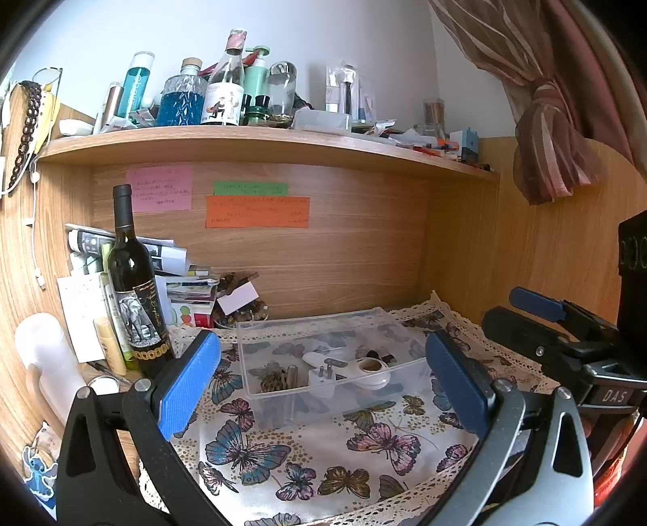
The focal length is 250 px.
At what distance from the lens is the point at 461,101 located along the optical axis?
464mm

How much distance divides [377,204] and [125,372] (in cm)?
60.3

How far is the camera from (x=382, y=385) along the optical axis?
28.5cm

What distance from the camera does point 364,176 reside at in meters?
0.512

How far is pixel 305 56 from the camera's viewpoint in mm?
407

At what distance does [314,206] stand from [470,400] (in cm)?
46.6

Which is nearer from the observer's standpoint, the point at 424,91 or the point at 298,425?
the point at 298,425

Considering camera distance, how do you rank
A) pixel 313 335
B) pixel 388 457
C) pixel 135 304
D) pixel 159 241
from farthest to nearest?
pixel 313 335
pixel 159 241
pixel 135 304
pixel 388 457

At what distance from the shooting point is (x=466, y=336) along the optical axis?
461mm

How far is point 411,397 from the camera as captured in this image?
0.309 m

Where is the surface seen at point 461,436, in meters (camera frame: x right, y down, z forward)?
(0.179, 0.227, 0.224)

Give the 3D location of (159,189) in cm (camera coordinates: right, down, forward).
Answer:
(-30.8, -13.5, 37.7)

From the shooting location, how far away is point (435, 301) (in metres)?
0.551

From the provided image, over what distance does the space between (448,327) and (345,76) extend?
1.906 ft

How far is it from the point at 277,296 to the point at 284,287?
2.5 cm

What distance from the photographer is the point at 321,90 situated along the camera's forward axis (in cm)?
44.5

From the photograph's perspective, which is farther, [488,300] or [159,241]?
[488,300]

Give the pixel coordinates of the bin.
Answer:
[283,324]
